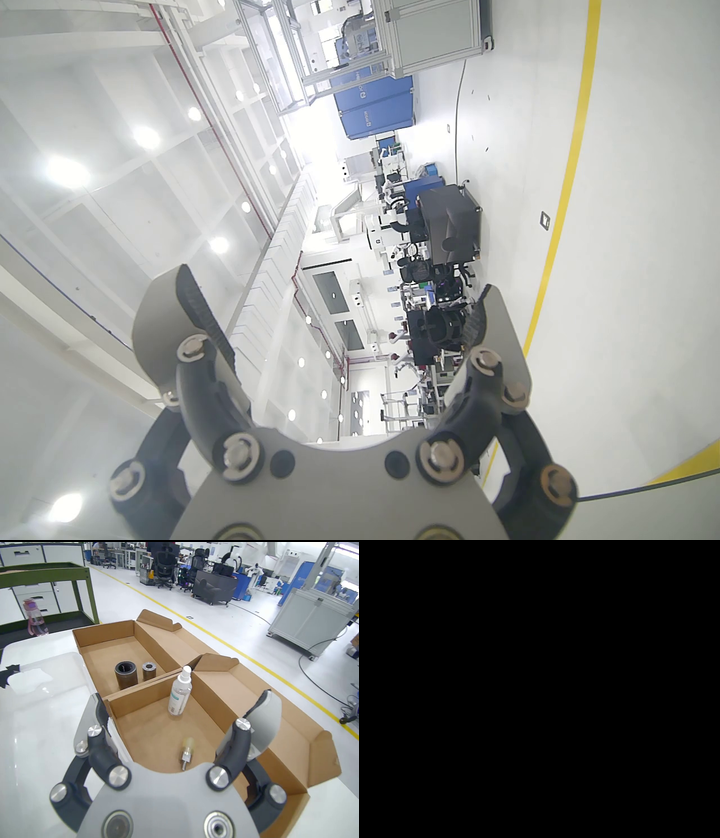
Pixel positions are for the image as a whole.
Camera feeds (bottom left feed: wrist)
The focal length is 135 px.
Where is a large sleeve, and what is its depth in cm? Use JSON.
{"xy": [126, 677], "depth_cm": 32.1}
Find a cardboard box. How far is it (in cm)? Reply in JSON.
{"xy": [281, 737], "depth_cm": 29.4}
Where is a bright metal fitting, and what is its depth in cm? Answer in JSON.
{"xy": [186, 753], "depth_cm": 26.2}
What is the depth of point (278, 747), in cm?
25.9
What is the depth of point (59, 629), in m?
0.856
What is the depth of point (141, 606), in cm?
249.5
